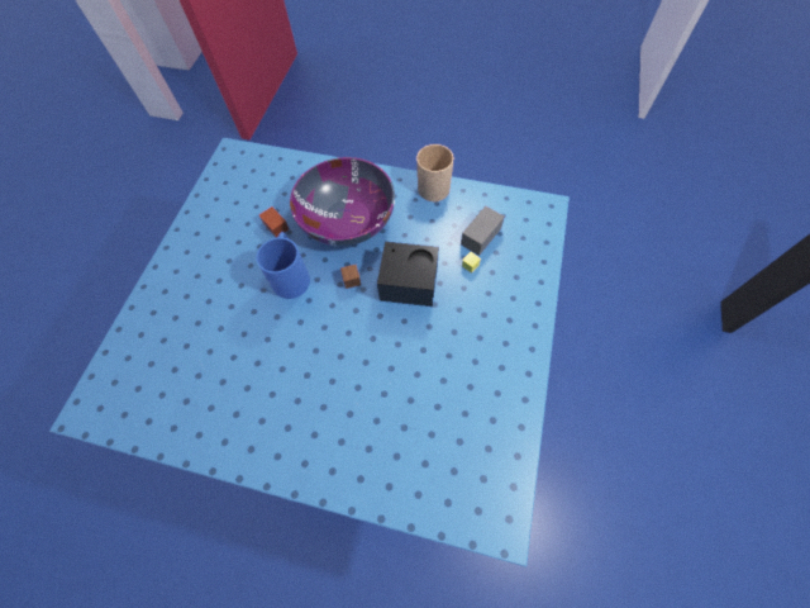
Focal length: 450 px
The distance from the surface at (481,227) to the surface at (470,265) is 90 millimeters.
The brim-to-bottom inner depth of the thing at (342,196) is 74 millimeters.
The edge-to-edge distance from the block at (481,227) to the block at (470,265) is 18 millimeters.
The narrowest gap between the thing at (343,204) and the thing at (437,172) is 65 millimeters.
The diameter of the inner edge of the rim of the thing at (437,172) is 77 millimeters.
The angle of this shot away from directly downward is 27 degrees.
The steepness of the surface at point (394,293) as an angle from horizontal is 90 degrees.
